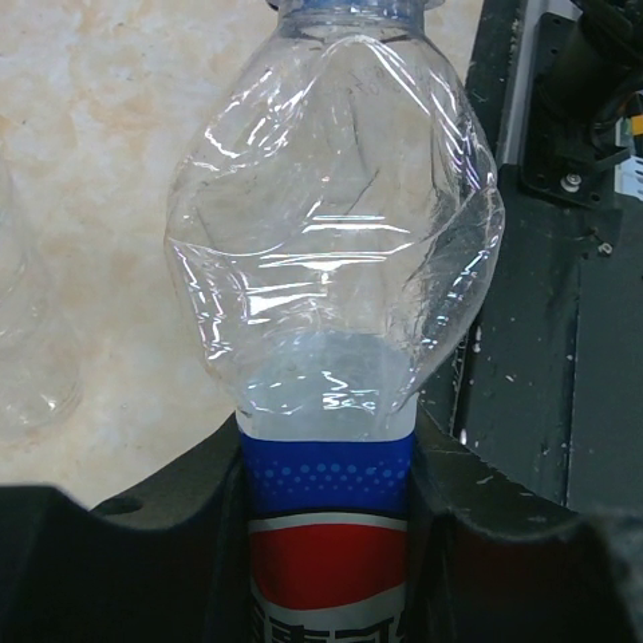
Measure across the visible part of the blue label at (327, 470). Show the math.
Actual span ≈ 1.0 cm
Edges: (327, 443), (328, 509)
Span in the image = √((328 - 327)² + (509 - 443)²) = 66 px
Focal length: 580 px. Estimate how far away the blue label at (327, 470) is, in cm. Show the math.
Depth = focal length · actual span / span in the image = 580 · 1.0 / 66 = 8.8 cm
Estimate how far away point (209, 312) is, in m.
0.094
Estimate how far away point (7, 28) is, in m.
0.381
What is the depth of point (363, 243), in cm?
9.4
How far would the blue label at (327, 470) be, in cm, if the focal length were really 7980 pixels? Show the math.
Depth = focal length · actual span / span in the image = 7980 · 1.0 / 66 = 120.9 cm
